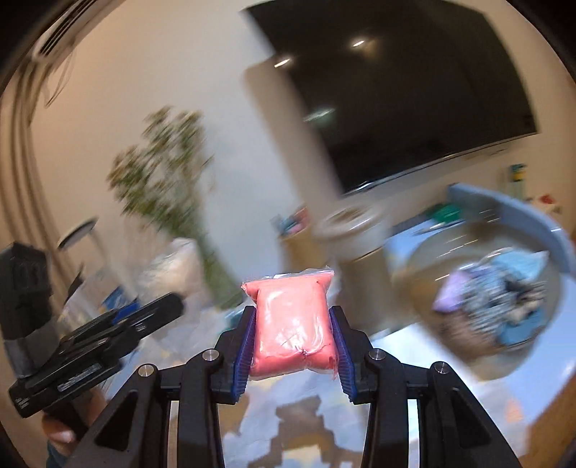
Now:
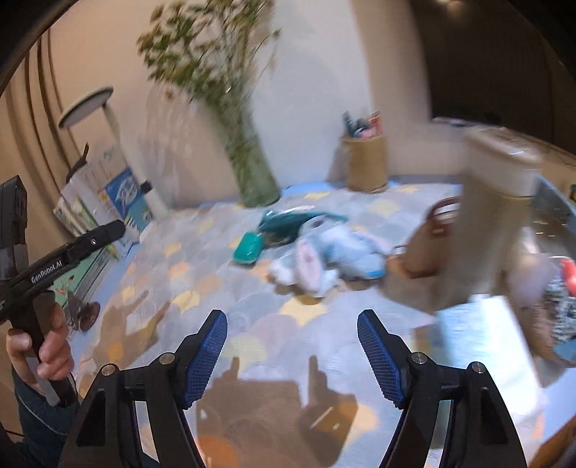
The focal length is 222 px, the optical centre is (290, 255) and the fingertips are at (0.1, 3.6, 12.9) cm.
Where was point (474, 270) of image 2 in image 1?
[365, 319]
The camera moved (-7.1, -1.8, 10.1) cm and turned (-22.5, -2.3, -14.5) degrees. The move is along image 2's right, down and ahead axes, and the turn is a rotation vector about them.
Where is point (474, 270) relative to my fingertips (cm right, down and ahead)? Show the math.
In image 1: (365, 319)
Lens distortion: too large to triangulate
Depth ≈ 14.7 cm
Right of the camera ≈ 16.4 cm
Down from the camera ≈ 1.4 cm
Offset = (right, down, depth) - fingertips = (16.4, 1.4, 14.7) - (0.1, 3.6, 12.9) = (16.3, -2.2, 1.8) cm
Between the fingers? no
